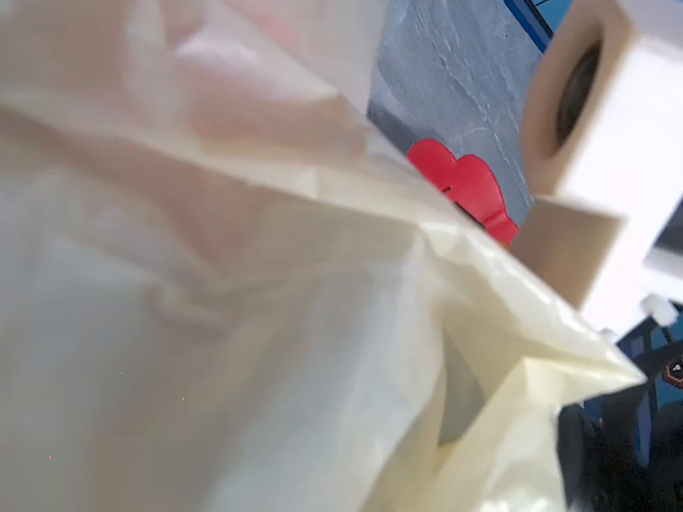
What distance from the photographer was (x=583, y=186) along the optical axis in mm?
87

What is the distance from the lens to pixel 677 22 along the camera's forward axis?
0.267 ft

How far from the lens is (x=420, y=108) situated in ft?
1.674

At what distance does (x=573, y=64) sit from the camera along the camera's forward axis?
0.097 meters

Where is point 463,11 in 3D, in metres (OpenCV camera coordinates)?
(0.135, -0.250, 0.609)

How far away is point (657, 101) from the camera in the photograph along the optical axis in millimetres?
77

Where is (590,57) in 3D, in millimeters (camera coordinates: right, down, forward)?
(42, -31, 92)

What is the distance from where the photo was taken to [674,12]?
0.276ft

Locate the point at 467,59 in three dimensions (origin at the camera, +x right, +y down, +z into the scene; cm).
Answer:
(13.8, -19.8, 60.1)

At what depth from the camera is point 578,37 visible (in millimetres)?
96

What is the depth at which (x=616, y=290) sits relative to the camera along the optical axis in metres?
0.094

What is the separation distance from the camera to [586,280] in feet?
0.311
